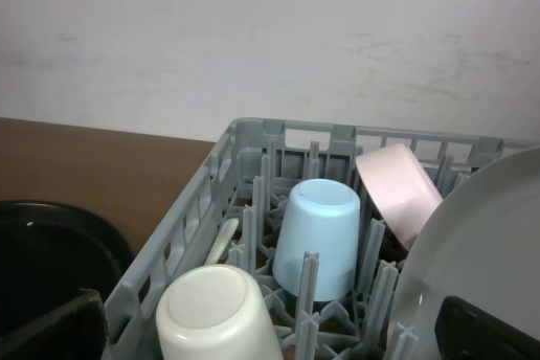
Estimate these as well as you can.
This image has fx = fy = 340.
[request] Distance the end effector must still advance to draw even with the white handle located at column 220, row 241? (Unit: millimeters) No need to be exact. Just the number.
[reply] 220
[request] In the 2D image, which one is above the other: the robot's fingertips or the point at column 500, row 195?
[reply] the point at column 500, row 195
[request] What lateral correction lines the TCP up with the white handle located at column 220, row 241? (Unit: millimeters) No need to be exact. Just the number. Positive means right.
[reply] -49
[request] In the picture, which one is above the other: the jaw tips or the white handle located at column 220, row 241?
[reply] the white handle located at column 220, row 241
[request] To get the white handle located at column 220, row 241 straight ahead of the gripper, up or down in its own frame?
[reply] down
